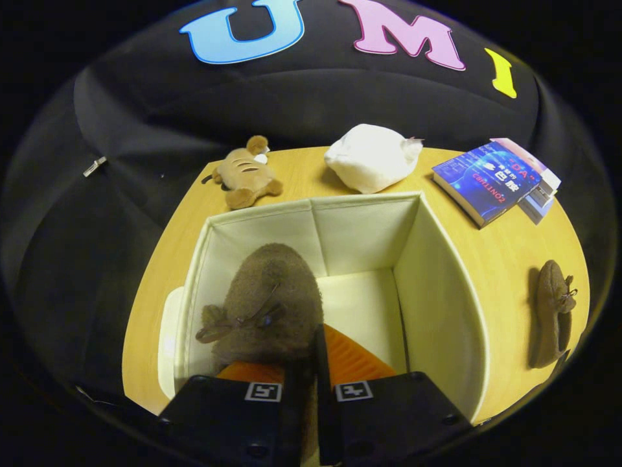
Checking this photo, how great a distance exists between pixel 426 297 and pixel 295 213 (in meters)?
0.148

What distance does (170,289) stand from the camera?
1.012 feet

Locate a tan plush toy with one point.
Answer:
[245, 176]

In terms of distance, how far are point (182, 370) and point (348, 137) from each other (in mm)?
422

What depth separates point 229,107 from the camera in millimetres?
474

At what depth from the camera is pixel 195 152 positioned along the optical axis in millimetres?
605

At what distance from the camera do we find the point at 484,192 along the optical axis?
0.303 meters

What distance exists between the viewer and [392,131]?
34.0 cm

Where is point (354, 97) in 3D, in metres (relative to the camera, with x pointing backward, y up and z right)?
(-0.453, 0.422, 0.117)

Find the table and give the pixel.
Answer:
[505, 246]

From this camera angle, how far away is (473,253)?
0.933 feet

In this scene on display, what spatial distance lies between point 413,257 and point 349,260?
79 millimetres

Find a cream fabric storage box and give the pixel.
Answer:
[439,285]

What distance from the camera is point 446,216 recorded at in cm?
34.1

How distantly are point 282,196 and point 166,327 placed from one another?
1.172 ft

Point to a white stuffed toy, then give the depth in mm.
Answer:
[371, 158], 319 mm

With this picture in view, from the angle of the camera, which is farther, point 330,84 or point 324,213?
point 330,84

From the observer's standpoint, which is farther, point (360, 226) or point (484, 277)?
point (484, 277)

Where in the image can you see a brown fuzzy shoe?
(271, 299)

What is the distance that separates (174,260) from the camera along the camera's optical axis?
351 mm

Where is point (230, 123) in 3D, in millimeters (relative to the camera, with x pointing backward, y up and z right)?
(-521, 378, -237)

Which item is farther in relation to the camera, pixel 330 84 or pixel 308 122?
pixel 308 122
